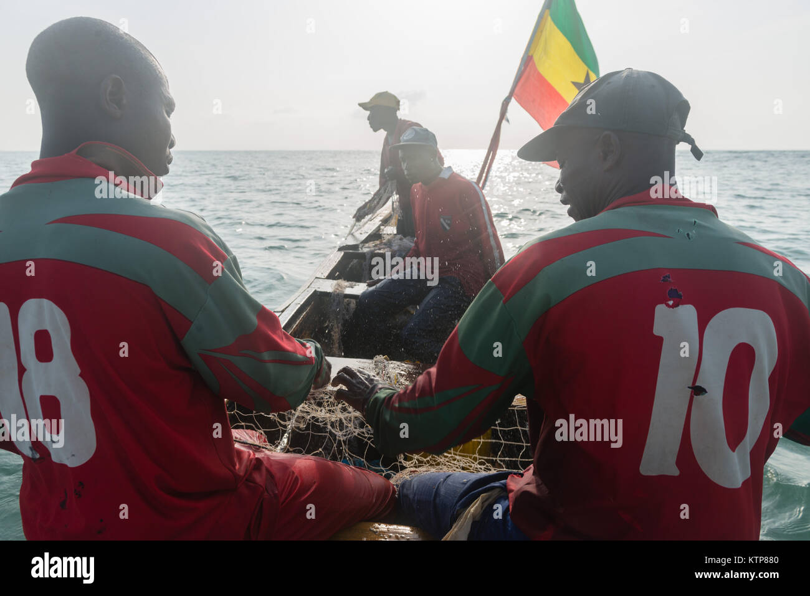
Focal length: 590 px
(1) How much is the distance from the man wearing yellow cap at (388, 157) to the man wearing dark cap at (430, 259)? Measure in millimetres. Return JSON.
Solution: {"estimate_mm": 1504}
(2) From the camera's point of view, which is nearer: the man wearing yellow cap at (388, 157) or the fishing net at (357, 436)? Return JSON.
Solution: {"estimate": "fishing net"}
(3) For this image, determine the depth of the dark blue baseball cap at (620, 112). Measure in millimetres. Return JSON.
Solution: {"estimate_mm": 956}
